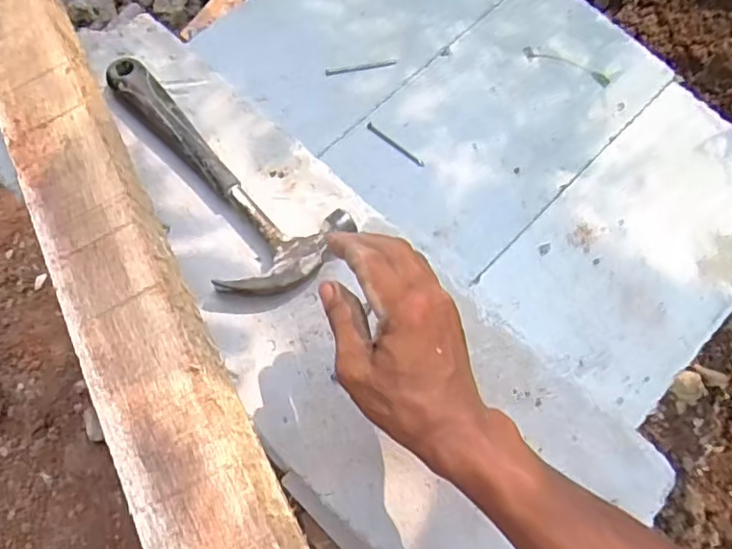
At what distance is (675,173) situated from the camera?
63.8 cm

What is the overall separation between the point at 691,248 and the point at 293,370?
414 millimetres

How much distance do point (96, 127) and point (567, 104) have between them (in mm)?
490

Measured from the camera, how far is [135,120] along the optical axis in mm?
497

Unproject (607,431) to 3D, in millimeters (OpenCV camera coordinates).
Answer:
(173, 113, 443)

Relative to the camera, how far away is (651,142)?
2.104 feet

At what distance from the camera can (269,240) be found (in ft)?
1.511

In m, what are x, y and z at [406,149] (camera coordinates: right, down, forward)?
(0.041, -0.127, 0.621)

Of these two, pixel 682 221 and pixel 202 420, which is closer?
pixel 202 420

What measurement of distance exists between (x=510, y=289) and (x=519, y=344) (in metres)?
0.127

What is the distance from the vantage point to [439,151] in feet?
2.041

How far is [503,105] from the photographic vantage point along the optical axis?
25.57 inches

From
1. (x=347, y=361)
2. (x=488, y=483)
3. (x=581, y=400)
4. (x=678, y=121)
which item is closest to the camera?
(x=488, y=483)

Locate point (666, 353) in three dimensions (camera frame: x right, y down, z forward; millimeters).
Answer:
(277, 74, 573)

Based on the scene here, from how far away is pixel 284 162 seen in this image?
0.499 metres

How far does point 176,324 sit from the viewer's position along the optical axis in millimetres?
302

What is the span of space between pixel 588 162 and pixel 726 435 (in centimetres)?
51.2

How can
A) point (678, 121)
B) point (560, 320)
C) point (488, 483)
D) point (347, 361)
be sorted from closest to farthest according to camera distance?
point (488, 483) < point (347, 361) < point (560, 320) < point (678, 121)

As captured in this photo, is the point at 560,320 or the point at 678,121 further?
the point at 678,121

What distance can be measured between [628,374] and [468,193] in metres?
0.226

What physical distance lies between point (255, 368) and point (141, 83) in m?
0.251

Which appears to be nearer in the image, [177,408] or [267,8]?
[177,408]

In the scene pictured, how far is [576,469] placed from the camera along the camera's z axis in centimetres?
43.8
